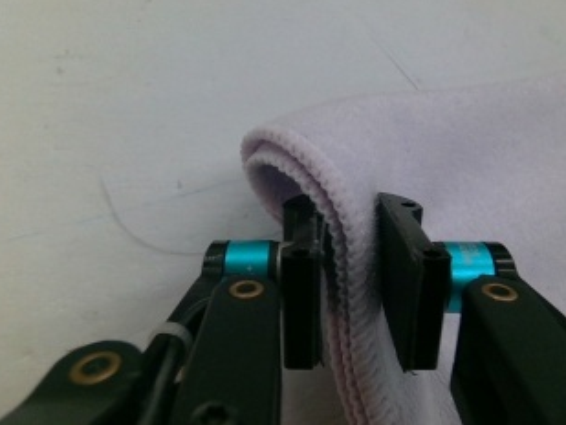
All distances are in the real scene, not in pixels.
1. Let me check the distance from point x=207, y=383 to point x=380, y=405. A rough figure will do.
roughly 5 cm
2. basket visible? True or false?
false
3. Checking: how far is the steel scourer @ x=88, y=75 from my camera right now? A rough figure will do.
I can't see the steel scourer here.
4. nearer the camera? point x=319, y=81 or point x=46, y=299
point x=46, y=299
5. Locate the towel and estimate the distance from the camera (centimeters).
x=543, y=173, 18 cm
